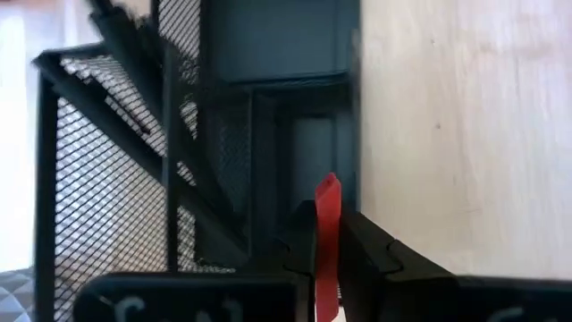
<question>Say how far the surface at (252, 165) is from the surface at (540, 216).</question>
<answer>15.0 centimeters</answer>
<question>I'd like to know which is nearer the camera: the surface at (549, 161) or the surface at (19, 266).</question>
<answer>The surface at (549, 161)</answer>
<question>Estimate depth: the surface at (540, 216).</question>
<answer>14.2 centimeters</answer>
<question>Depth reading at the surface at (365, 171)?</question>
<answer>16.6 centimeters</answer>
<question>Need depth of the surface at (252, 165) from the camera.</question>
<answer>16.8 centimeters</answer>
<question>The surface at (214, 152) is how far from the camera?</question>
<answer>18.4 centimeters</answer>
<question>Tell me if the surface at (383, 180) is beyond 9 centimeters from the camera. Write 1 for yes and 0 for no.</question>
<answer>1</answer>
